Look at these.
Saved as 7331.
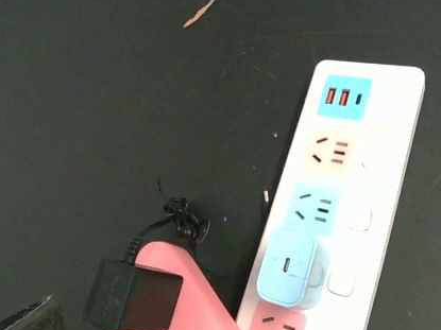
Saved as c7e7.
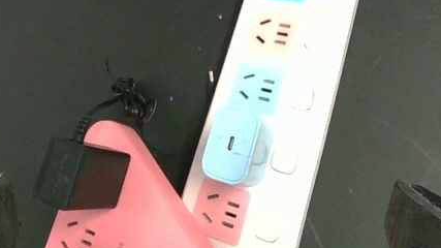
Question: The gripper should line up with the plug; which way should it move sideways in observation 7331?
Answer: left

